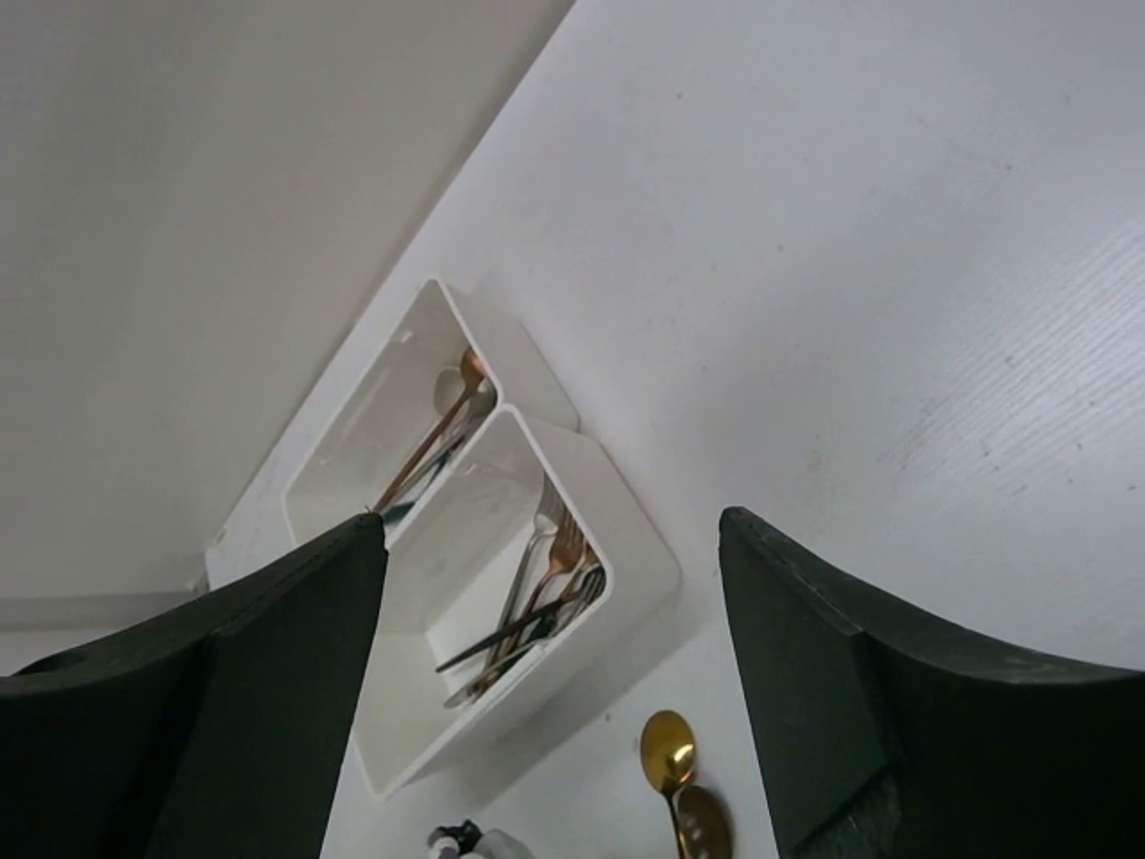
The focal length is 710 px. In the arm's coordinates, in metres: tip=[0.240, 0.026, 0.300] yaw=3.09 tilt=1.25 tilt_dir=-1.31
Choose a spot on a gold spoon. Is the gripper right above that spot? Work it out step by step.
Gold spoon: at (666, 738)
Going straight down, the gripper lands at: (952, 570)
Error right in the image ≈ -0.175 m
Error up in the image ≈ -0.094 m
Image right, in the arm's axes = (cos(yaw), sin(yaw)) = (cos(3.09), sin(3.09)) = (-0.999, 0.052)
Image up, in the arm's axes = (-sin(yaw), cos(yaw)) = (-0.052, -0.999)
Move = error right × image right + error up × image up = -0.175 × (-0.999, 0.052) + (-0.094) × (-0.052, -0.999) = (0.180, 0.085) m
New position = tip + move = (0.240, 0.026) + (0.180, 0.085) = (0.420, 0.111) m
Length of the move = √(0.180² + 0.085²) = 0.199 m
Lined up (within 0.02 m)? 0.199 ≥ 0.02, so no
